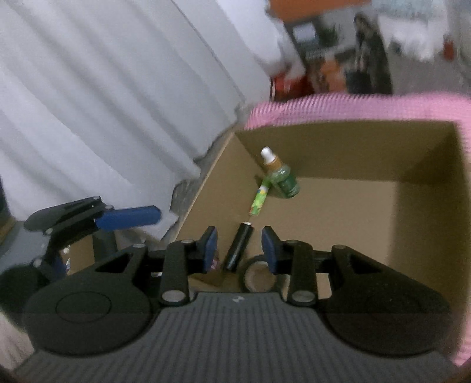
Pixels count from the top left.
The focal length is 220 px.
**Tell me which of the cardboard box and the green printed tube sits nearer to the lens.
1. the cardboard box
2. the green printed tube**
1.

**Can the hand, opened 2 inches, get around the green dropper bottle?
1. No
2. Yes**
2.

**Camera-to-green dropper bottle range?
1. 7 inches
2. 13 inches**
2.

